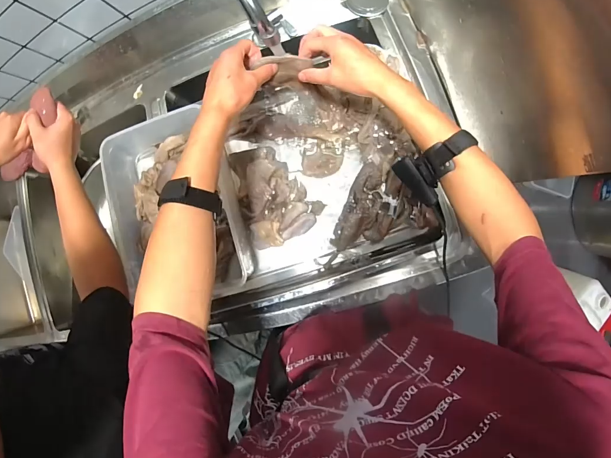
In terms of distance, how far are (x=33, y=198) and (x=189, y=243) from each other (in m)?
0.746

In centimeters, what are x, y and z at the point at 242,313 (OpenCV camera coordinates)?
(-11.5, 15.6, 64.7)

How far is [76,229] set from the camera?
500 millimetres

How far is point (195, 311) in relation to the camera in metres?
0.341

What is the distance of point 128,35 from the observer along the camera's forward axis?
579mm

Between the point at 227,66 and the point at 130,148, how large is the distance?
1.234ft

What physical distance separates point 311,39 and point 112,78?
488mm

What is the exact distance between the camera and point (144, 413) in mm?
252

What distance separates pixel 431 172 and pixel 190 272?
0.960ft

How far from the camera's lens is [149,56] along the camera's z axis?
2.238 ft

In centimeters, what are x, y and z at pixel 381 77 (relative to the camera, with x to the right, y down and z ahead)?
(9.0, -17.7, 39.3)

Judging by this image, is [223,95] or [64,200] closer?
[223,95]

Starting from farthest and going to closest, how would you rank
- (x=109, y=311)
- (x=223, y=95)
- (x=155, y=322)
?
(x=109, y=311)
(x=223, y=95)
(x=155, y=322)

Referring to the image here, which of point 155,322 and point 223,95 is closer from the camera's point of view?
point 155,322

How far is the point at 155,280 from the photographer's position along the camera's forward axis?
0.328 meters

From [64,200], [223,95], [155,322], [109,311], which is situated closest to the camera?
[155,322]

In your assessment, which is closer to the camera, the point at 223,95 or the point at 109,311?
the point at 223,95

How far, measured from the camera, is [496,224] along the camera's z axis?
354 millimetres

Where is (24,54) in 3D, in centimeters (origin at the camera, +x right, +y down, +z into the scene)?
(-55.4, -33.4, 48.7)

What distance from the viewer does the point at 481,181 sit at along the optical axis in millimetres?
357

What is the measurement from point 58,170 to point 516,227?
657 millimetres

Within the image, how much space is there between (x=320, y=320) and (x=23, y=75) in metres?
0.784

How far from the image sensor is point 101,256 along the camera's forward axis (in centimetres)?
51.0
